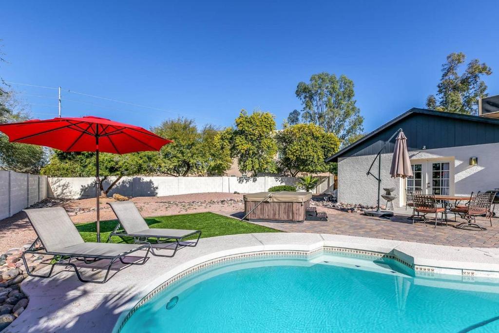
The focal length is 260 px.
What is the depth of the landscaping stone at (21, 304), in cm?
305.1
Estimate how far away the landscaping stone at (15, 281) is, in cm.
378.5
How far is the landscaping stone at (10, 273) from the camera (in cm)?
395.7
